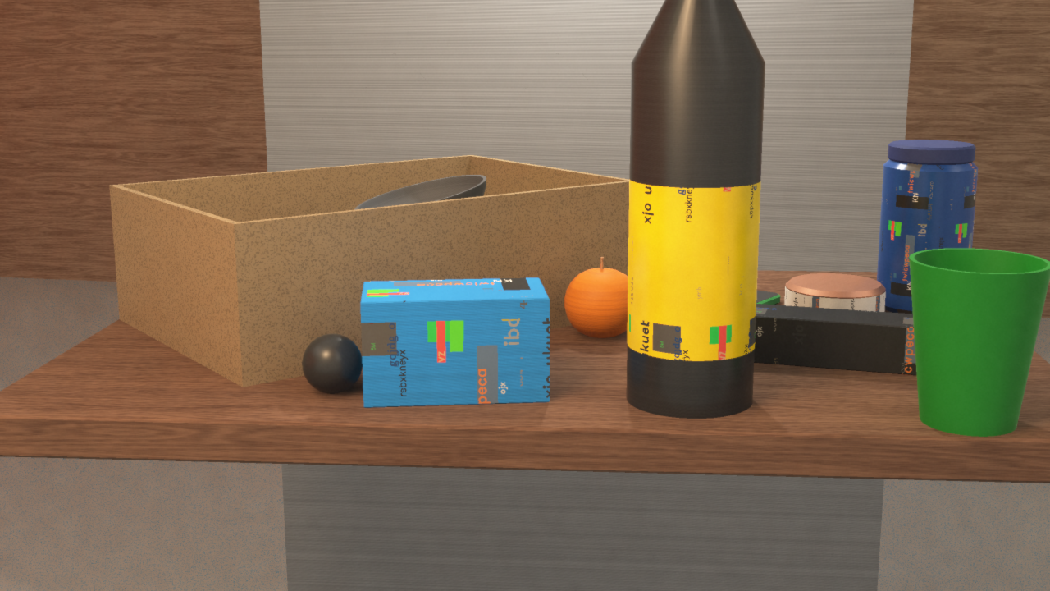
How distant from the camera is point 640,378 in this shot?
0.863 m

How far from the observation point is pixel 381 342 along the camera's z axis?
86.3cm

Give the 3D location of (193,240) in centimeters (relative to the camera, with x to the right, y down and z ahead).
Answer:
(-25.2, -4.1, 96.2)

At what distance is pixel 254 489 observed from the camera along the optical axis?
8.288 ft

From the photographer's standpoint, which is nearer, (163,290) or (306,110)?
(163,290)

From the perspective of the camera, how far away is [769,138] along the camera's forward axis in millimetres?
1566

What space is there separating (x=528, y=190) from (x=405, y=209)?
0.279 meters

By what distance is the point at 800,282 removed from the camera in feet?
3.614

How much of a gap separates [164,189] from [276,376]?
0.277m

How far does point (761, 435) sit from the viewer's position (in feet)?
2.687

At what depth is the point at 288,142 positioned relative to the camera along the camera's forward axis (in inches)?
63.64

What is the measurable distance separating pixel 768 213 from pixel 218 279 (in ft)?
2.778

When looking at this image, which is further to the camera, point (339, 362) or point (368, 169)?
point (368, 169)

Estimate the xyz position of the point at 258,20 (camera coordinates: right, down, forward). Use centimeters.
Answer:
(-87.6, -90.6, 417.3)

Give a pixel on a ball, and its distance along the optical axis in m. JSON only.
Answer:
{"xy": [332, 364], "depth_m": 0.883}

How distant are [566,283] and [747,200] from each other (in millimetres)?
288

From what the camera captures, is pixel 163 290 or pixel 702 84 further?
pixel 163 290

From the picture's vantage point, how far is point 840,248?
158.9cm

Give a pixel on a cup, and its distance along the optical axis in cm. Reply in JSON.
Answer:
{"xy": [974, 336], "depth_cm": 79.0}
